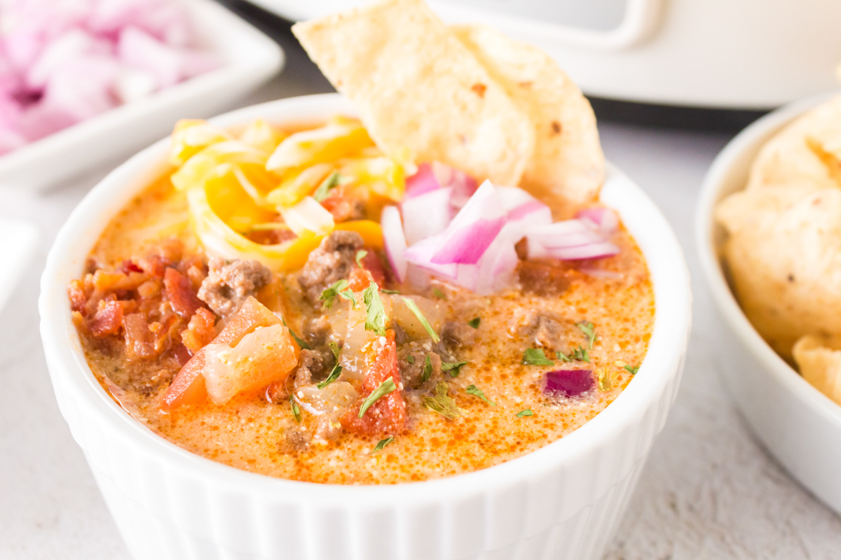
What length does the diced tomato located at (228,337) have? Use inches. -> 0.9 inches
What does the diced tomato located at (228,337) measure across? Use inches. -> 0.5 inches
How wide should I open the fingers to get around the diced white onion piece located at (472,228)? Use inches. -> 0.3 inches
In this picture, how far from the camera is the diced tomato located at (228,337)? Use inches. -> 7.6 inches
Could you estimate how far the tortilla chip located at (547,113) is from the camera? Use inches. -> 9.2 inches
